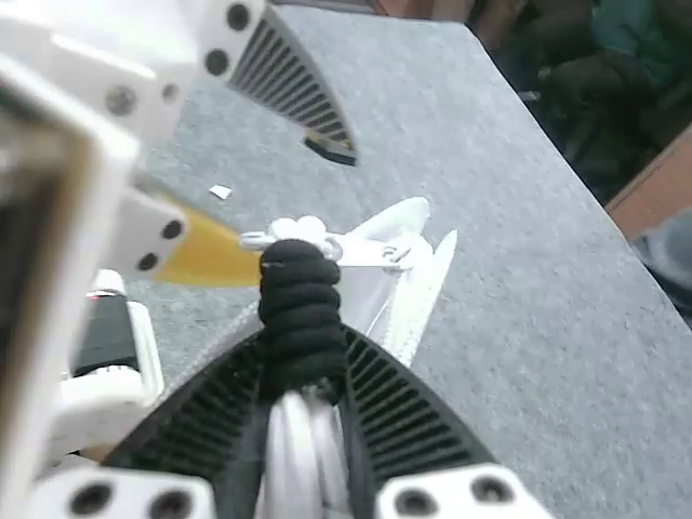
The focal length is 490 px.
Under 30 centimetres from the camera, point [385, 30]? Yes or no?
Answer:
no
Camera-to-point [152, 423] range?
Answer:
9 centimetres
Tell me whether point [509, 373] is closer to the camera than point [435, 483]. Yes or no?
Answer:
no
